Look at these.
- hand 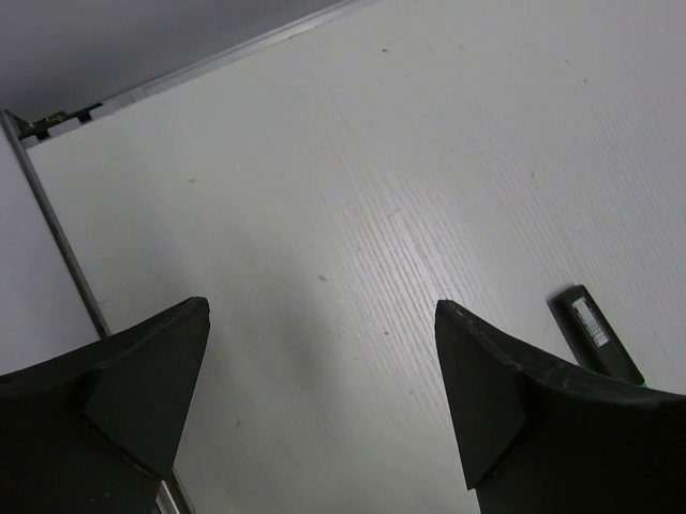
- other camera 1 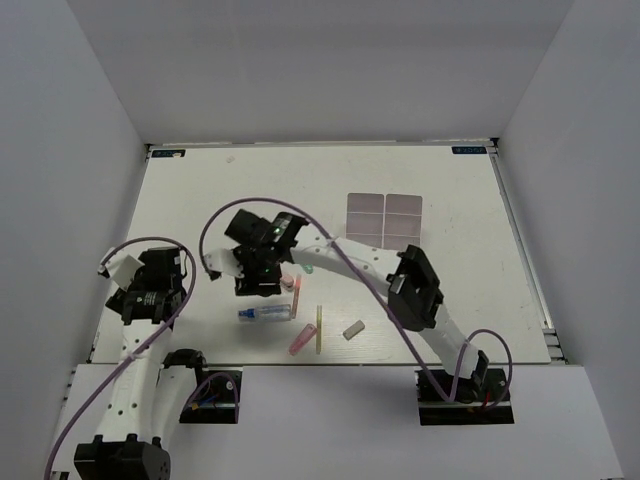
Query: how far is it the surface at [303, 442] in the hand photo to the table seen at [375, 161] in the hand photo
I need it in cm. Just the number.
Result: 18.7
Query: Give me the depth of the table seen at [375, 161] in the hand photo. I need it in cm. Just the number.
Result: 27.9
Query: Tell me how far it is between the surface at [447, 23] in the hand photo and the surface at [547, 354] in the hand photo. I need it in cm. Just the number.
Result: 27.2
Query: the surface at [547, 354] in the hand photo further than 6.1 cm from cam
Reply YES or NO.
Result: YES.
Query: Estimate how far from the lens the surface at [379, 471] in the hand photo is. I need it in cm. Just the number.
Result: 26.6
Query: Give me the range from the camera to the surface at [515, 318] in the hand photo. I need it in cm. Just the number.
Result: 27.9
